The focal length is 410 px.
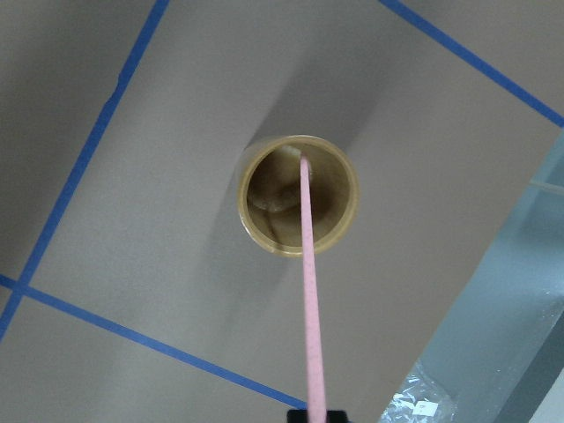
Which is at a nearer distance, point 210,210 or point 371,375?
point 210,210

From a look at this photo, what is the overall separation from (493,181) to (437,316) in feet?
0.512

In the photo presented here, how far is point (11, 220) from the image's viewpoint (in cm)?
36.7

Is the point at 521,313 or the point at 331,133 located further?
the point at 521,313

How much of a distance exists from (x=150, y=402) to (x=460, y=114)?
0.429 m

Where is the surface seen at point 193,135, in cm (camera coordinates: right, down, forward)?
(-8.2, -6.9, 37.5)

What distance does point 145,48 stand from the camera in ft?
1.164

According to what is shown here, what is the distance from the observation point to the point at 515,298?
1.475 m

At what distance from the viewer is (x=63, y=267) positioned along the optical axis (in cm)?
38.2

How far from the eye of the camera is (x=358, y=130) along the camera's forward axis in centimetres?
39.4

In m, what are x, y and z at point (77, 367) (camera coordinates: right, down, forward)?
(-0.203, 0.156, 0.401)

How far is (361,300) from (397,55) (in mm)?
248

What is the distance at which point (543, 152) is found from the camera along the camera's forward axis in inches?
16.71

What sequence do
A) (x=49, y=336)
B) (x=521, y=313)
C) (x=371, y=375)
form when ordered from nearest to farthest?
(x=49, y=336), (x=371, y=375), (x=521, y=313)

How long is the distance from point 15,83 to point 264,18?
0.222 m

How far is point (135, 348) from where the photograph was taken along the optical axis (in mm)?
406

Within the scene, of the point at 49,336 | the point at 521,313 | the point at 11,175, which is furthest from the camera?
the point at 521,313

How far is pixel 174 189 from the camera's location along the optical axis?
382 mm

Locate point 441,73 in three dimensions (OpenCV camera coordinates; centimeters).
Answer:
(15.4, -13.2, 39.4)

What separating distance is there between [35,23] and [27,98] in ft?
0.204

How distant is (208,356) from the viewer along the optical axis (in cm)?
41.9

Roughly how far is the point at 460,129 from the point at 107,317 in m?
0.395

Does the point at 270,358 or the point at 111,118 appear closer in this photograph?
the point at 111,118
